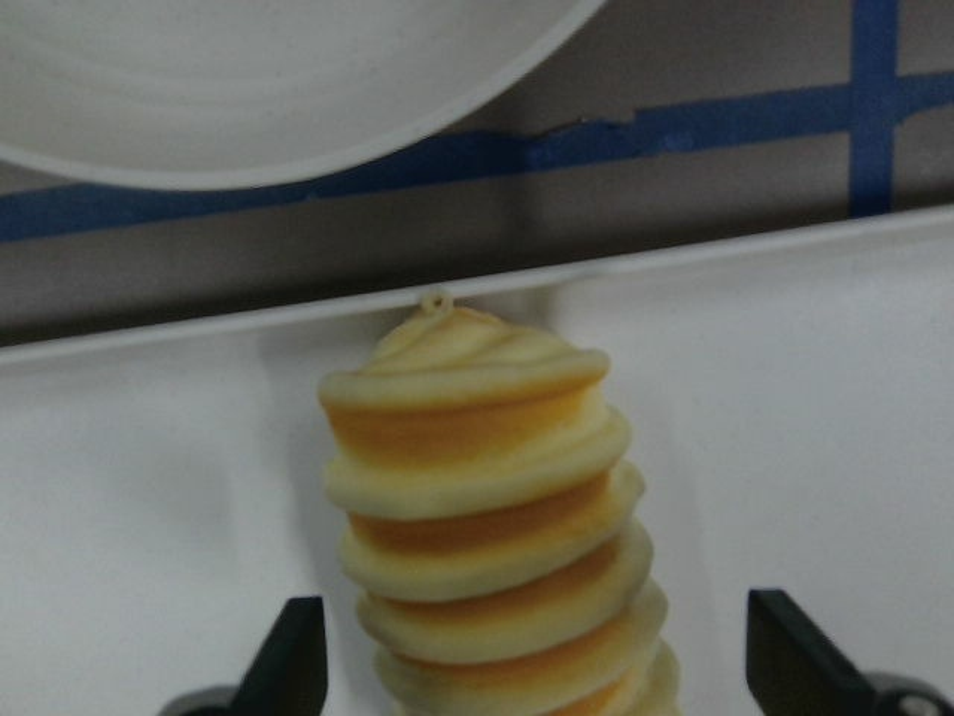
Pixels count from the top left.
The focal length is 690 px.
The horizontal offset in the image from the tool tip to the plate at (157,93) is 7 centimetres left.
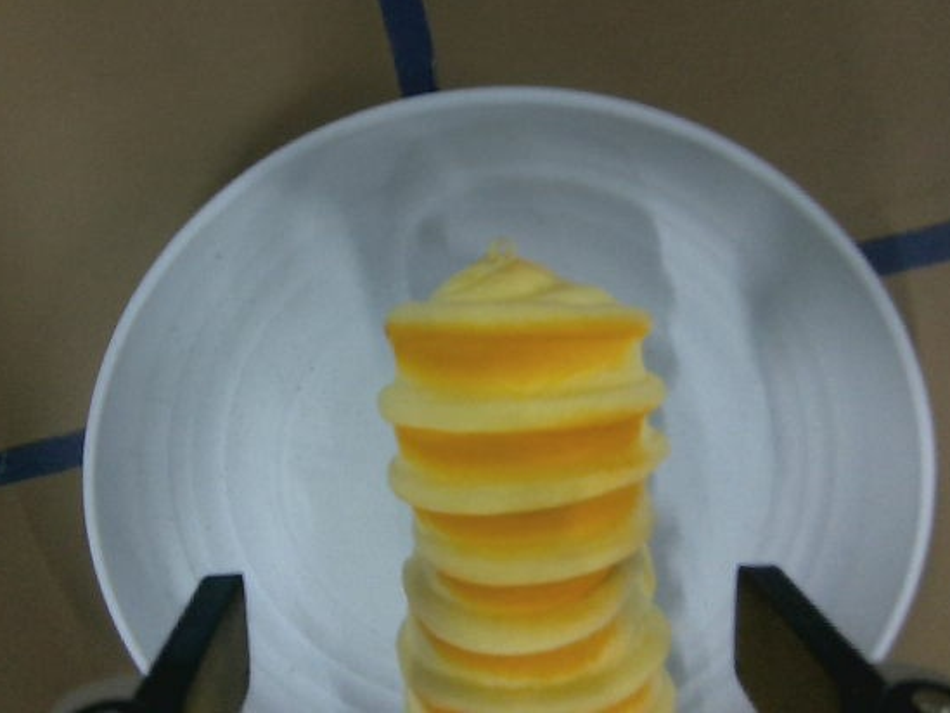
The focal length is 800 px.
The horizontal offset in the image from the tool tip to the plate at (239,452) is 6 centimetres left.
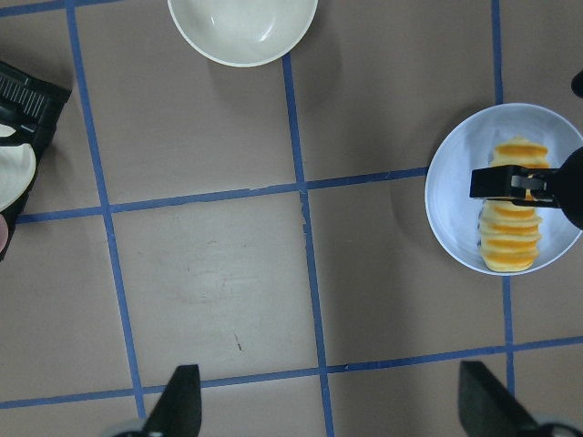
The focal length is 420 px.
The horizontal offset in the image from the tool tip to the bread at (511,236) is 23 centimetres right.
